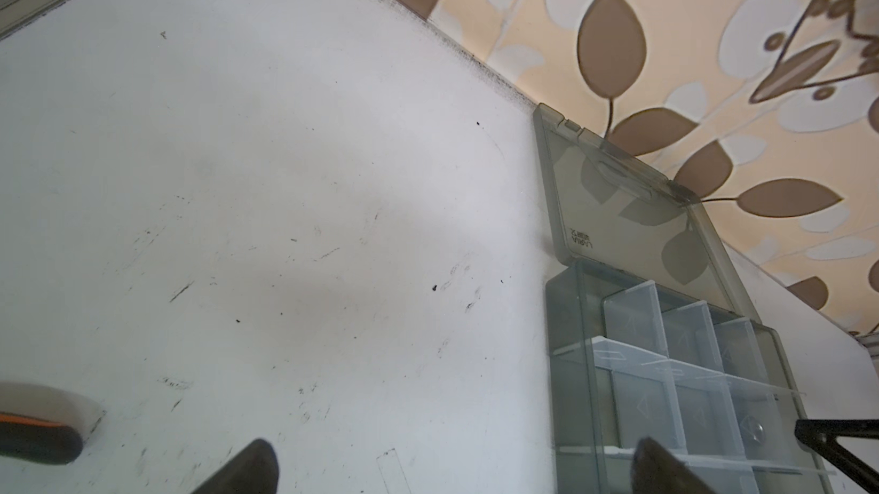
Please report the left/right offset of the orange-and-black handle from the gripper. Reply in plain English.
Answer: 0.166 metres left, more or less.
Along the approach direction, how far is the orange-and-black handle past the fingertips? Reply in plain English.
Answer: It's 0.031 metres.
